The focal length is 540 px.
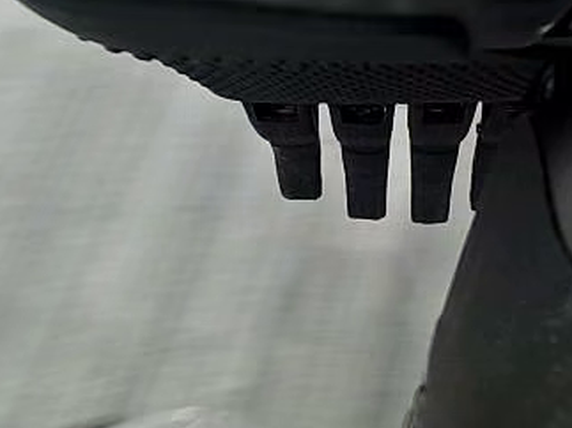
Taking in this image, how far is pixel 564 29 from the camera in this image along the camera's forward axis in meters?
0.046

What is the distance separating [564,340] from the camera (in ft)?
0.191

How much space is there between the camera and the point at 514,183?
62mm

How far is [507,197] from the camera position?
0.211 ft

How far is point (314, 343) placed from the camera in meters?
0.568

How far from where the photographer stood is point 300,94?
0.262 feet

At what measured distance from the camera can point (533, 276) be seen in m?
0.060

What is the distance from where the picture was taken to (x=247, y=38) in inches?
2.35

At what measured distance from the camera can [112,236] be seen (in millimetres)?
632
